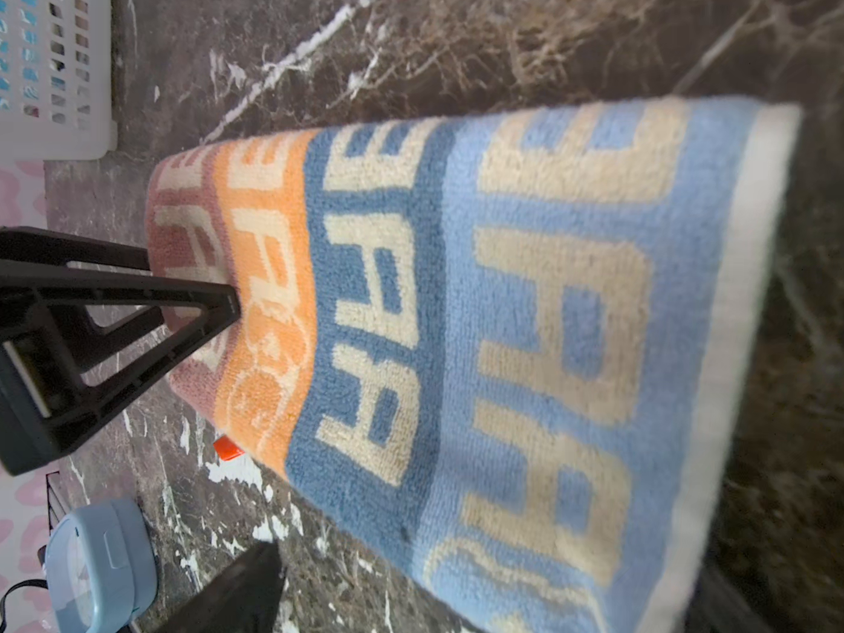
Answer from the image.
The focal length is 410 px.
If this photo were printed and then turned round through a half circle, which side would the white basket located at [36, 14] be on, right or left?
[A] right
[B] left
[A]
If you counted objects on each side of the photo's vertical midline, which side's count, left or right, would leave out the white basket located at [36, 14]?
[A] right
[B] left
[A]
